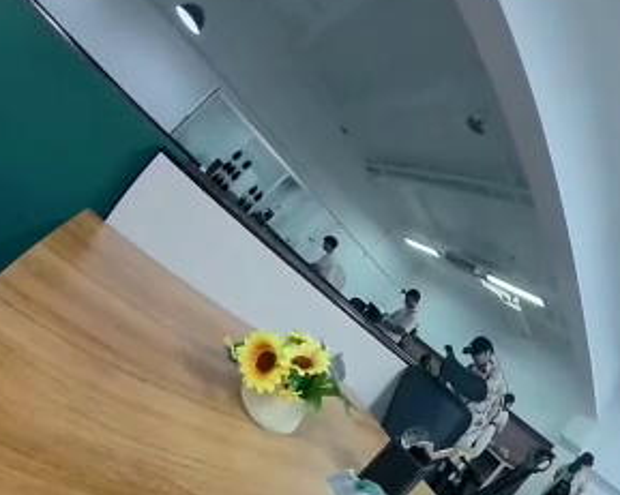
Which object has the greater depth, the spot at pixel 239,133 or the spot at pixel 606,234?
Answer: The spot at pixel 239,133
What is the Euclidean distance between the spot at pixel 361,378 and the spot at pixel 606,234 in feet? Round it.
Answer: About 7 feet
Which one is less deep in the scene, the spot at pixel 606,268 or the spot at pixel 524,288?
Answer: The spot at pixel 606,268
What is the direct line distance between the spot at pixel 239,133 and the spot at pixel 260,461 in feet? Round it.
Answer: About 21 feet
